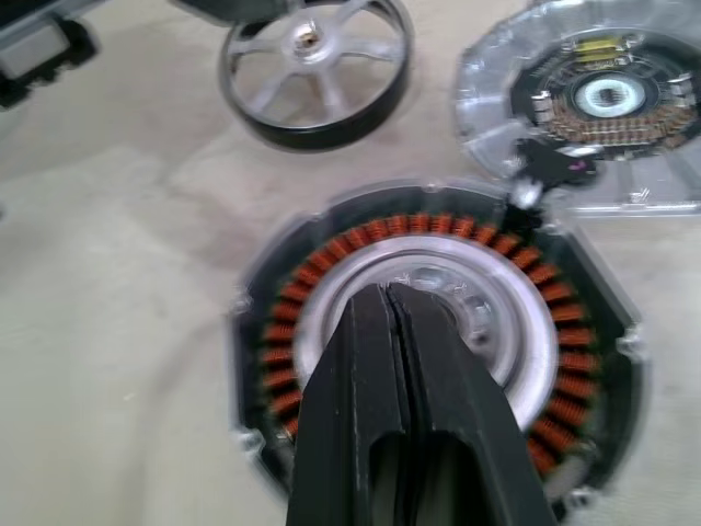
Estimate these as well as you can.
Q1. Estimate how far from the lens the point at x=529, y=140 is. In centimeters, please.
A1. About 12.3 cm.

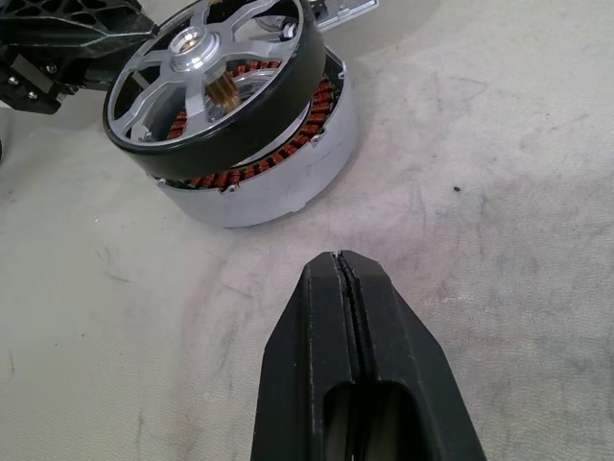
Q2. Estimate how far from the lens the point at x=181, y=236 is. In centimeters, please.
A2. About 16.9 cm.

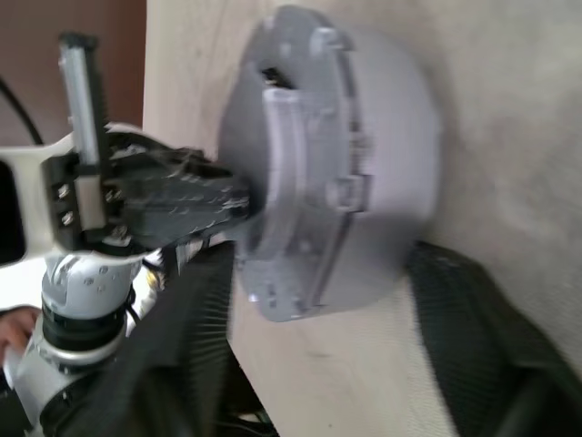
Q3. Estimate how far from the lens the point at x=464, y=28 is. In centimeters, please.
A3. About 8.2 cm.

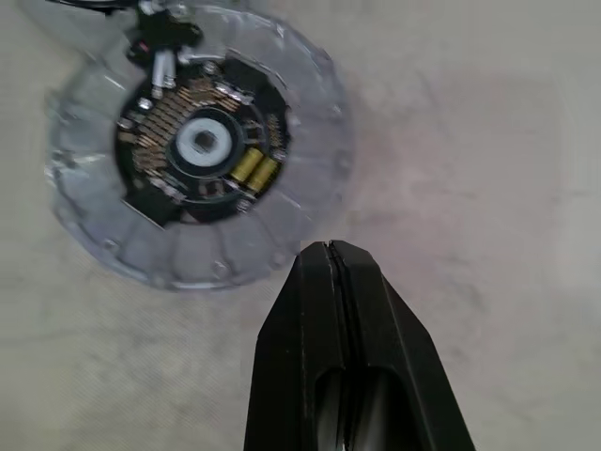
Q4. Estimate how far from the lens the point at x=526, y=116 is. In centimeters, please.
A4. About 15.8 cm.

